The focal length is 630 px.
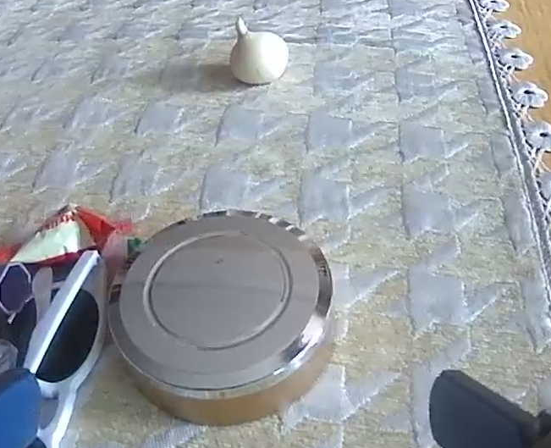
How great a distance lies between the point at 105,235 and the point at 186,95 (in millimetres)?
121

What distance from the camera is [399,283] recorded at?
9.14 inches

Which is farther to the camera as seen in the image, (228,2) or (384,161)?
(228,2)

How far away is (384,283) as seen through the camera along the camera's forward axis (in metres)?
0.233

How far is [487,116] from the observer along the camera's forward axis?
297mm

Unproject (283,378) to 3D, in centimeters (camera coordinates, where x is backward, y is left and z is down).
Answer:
(-18.8, -0.3, 4.7)

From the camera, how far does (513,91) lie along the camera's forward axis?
1.011ft

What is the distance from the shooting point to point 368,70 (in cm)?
33.1

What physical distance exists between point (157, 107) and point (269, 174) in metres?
0.084

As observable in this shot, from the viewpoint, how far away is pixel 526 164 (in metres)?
0.270

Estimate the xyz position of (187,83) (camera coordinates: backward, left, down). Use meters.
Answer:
(-0.338, 0.048, -0.077)

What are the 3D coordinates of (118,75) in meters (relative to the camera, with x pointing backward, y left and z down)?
(-0.352, 0.090, -0.086)

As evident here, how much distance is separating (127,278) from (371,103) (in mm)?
160

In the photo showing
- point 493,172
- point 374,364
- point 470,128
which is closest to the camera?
point 374,364

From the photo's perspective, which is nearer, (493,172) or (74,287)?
(74,287)

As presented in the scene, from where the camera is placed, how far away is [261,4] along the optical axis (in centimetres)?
39.6

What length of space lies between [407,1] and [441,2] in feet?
0.074

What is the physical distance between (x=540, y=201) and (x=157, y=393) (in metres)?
0.174

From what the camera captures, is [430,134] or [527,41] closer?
[430,134]

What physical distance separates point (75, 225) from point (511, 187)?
183 mm

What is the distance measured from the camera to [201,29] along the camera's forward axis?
0.380m

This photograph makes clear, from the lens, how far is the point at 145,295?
207 mm

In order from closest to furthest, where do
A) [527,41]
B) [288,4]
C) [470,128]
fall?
[470,128] < [527,41] < [288,4]
